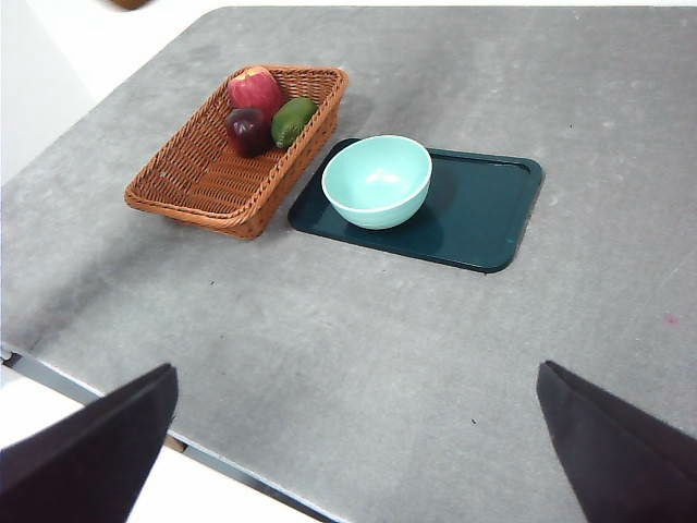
Could you work out how far sideways the hand needs to shift to line up with the plate at pixel <484, 213>?
5.4in to the right
Tell me whether the jaws would still fall short of the plate at pixel <484, 213> once pushed 9in along their axis.
yes
